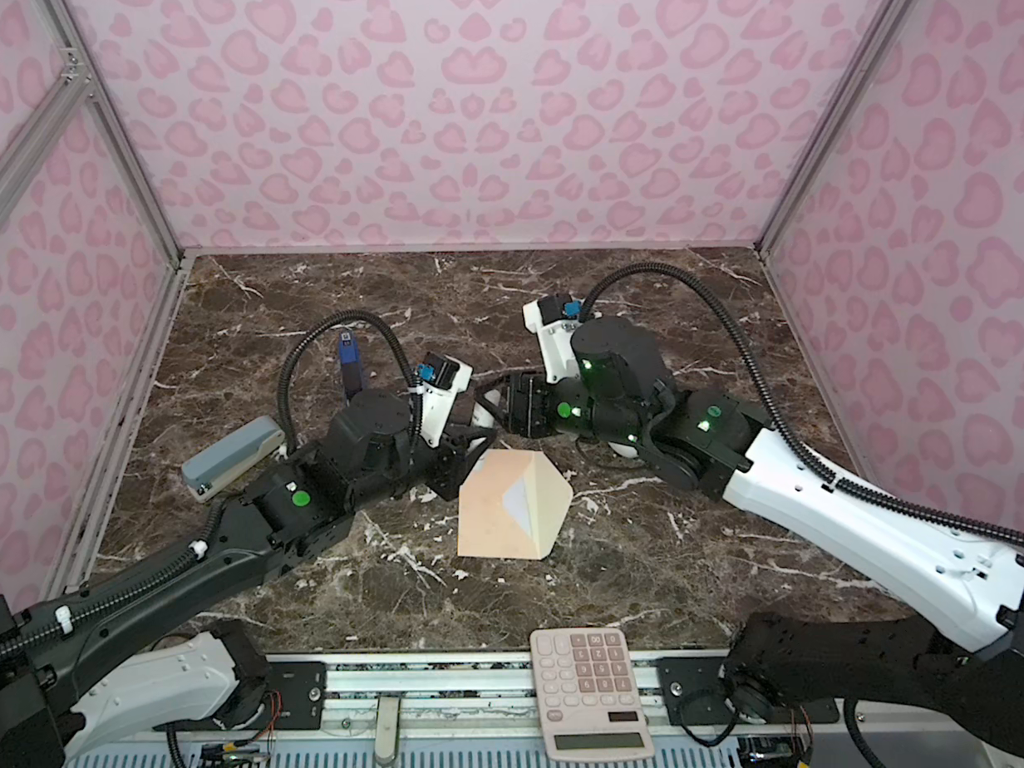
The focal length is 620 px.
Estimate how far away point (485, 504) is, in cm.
90.5
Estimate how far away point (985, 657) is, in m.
0.398
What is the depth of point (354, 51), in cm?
96.6
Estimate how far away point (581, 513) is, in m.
0.893
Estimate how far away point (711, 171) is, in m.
1.132
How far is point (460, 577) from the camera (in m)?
0.840
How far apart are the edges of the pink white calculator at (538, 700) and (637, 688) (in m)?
0.118
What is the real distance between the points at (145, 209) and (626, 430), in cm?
95.8
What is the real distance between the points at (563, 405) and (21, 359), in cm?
73.2
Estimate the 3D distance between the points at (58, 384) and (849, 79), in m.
1.300
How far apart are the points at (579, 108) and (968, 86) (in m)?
0.510
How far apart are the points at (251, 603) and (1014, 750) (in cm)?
76.1
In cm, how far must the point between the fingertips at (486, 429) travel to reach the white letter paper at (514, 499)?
23.2
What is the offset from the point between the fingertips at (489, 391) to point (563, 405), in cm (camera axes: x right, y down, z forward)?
6.5, -0.2, -10.7
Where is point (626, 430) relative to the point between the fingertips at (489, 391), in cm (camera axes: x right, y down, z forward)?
11.2, 1.3, -15.7
